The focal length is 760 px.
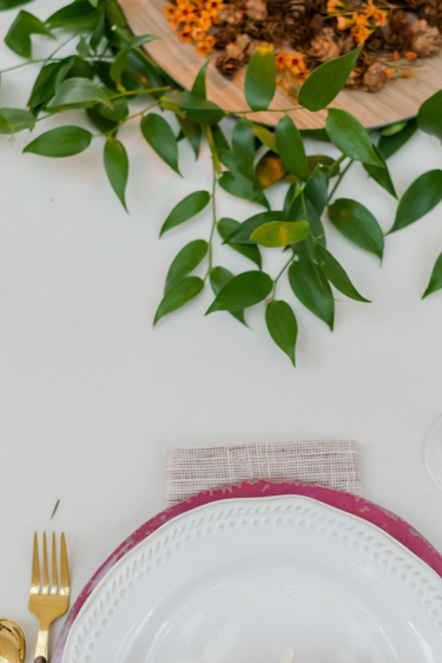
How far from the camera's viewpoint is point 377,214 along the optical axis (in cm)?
65

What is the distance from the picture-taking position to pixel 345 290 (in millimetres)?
586

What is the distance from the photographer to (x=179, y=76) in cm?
65

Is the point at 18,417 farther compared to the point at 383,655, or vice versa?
the point at 18,417

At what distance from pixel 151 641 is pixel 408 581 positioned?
7.4 inches

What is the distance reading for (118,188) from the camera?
640 millimetres

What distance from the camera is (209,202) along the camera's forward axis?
65cm

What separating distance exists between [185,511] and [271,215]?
0.25 meters

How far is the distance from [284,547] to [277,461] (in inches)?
2.8

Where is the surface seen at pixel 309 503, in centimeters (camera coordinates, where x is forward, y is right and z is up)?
(53, 6, -12)

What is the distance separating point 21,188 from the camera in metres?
0.69

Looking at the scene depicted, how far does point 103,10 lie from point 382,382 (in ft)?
1.29

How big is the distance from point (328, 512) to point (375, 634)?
0.30 ft

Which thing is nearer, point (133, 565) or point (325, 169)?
point (133, 565)

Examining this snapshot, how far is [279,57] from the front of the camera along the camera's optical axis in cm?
63

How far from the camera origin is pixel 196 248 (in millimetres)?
631

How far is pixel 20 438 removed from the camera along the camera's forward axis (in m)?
0.62

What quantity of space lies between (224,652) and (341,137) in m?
0.38

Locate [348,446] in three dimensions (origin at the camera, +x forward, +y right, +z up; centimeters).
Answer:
(58, 10, -9)

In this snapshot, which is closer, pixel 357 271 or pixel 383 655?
pixel 383 655

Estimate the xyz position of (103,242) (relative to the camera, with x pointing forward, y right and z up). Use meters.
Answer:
(0.67, -0.10, 0.07)
